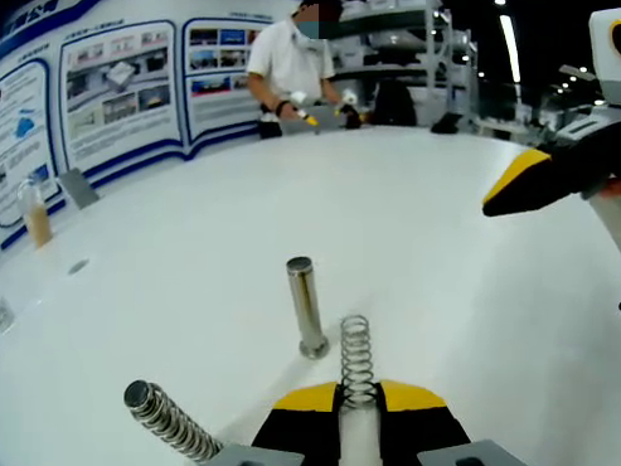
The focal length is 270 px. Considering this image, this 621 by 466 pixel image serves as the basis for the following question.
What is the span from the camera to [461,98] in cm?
271.2

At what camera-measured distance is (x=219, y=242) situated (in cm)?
27.7

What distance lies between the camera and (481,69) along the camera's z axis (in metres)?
3.580

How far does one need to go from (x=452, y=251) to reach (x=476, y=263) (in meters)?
0.027

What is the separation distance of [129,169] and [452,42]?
11.696 ft

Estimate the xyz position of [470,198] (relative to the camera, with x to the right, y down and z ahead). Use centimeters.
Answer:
(22.3, -5.4, 32.8)

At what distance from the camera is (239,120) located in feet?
7.375

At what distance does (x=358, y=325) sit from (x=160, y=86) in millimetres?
2239

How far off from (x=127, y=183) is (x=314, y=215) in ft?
6.552

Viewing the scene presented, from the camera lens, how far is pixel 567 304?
0.126m

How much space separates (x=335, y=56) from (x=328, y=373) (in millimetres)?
2895

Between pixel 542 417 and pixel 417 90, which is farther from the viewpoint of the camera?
pixel 417 90

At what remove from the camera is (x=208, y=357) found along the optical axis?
14.1 cm

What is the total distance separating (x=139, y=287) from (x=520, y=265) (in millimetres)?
351

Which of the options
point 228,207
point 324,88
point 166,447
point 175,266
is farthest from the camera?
point 324,88

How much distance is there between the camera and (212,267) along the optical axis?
0.760 ft

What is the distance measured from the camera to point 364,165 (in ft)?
1.742

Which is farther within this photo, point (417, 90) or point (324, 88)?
point (417, 90)

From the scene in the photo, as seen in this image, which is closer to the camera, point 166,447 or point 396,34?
point 166,447

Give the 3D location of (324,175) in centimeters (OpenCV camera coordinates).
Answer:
(2.3, -10.3, 47.5)

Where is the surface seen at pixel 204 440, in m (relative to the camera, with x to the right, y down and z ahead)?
(-0.048, 0.082, 0.079)

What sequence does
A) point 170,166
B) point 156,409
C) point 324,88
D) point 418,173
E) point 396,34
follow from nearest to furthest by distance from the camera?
point 156,409 < point 418,173 < point 324,88 < point 170,166 < point 396,34

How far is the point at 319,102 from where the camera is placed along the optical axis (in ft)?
4.679
